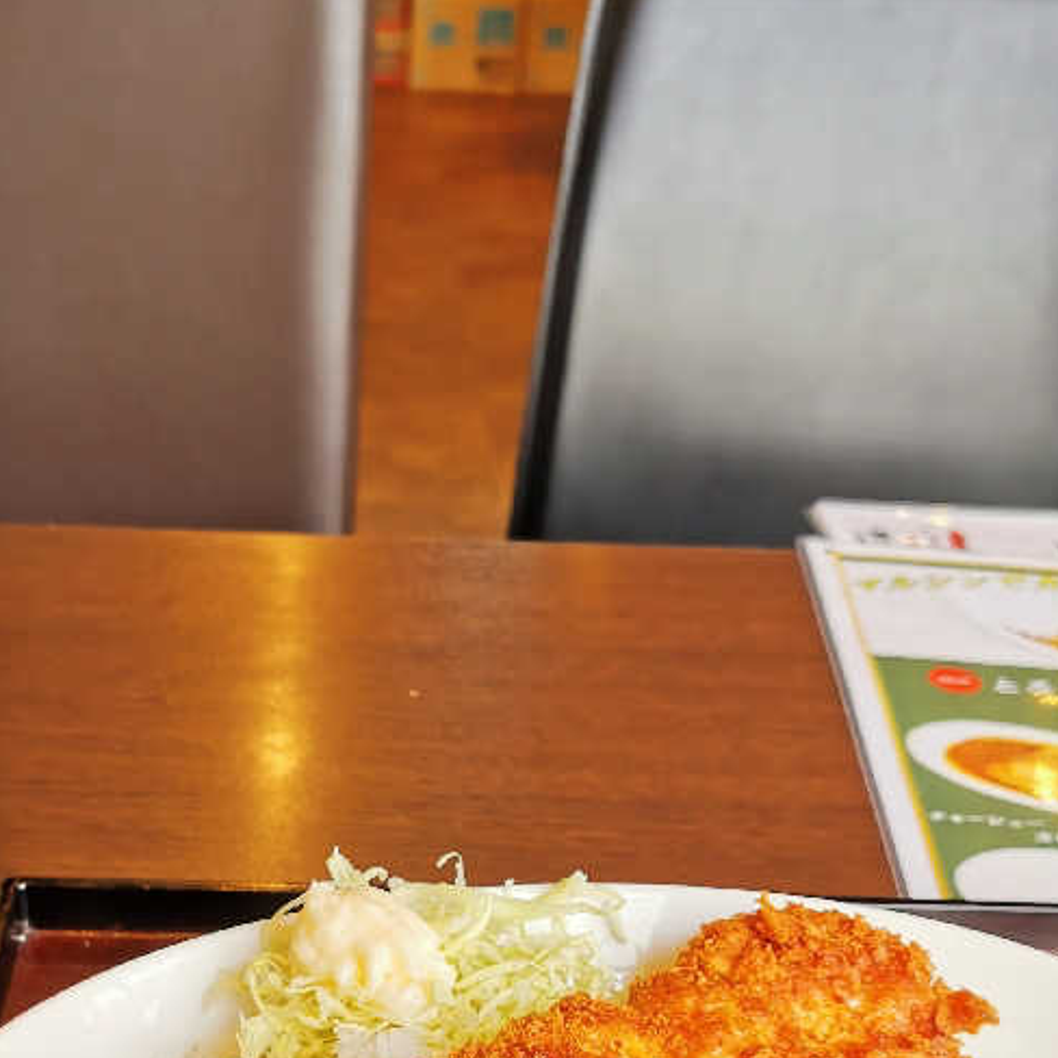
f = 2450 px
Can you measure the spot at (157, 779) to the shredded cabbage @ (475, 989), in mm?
144 mm.
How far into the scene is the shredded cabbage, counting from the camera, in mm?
521 mm.
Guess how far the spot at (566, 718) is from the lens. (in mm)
667 mm.
